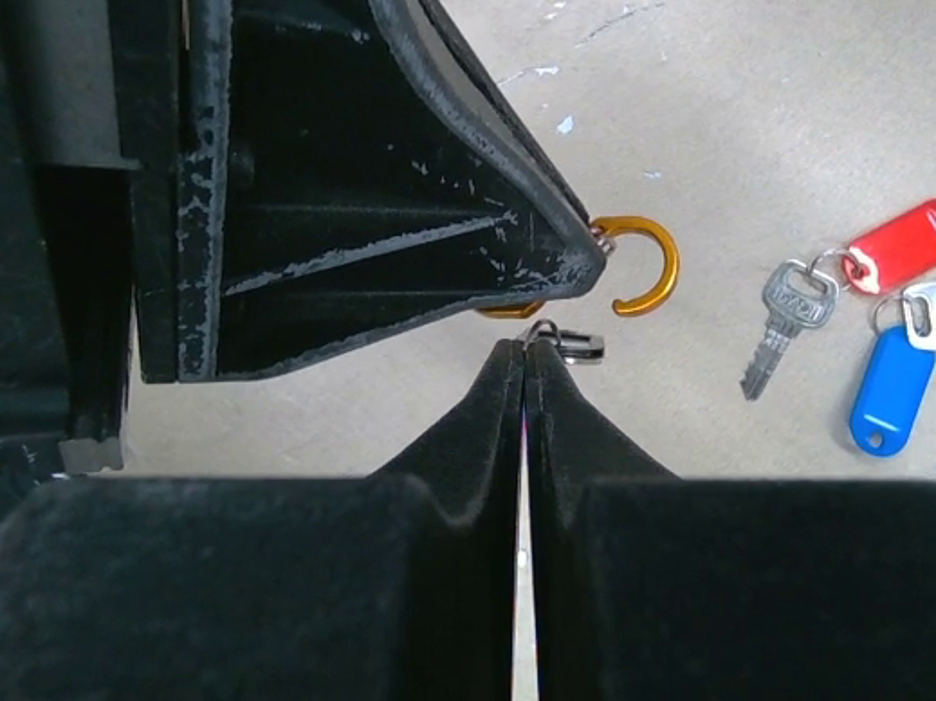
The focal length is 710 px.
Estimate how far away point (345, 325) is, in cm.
12.2
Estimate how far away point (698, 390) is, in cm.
26.3
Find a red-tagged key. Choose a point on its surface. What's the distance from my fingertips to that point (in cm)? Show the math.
Where the fingertips would meet: pixel (524, 355), depth ≈ 15.0 cm
Red-tagged key: pixel (933, 233), depth ≈ 25.2 cm
Ahead = object depth − fingertip depth = 25.2 − 15.0 = 10.2 cm
Right of the fingertips ≈ 14.6 cm
Down from the fingertips ≈ -3.2 cm
Total distance = √(ahead² + right² + down²) = √(10.2² + 14.6² + (-3.2)²) = 18.1 cm
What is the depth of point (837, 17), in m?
0.258
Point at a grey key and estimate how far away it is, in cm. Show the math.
Pixel: (799, 307)
Edges: (749, 400), (812, 274)
Apparent size = √((812 − 749)² + (400 − 274)²) = 141 px
Real size ≈ 5.2 cm
Depth = focal length × real size ÷ apparent size = 710 × 5.2 ÷ 141 = 26.2 cm
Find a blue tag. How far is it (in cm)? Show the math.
Pixel: (897, 379)
Edges: (869, 453), (908, 345)
Apparent size = √((908 − 869)² + (453 − 345)²) = 115 px
Real size ≈ 4.1 cm
Depth = focal length × real size ÷ apparent size = 710 × 4.1 ÷ 115 = 25.3 cm
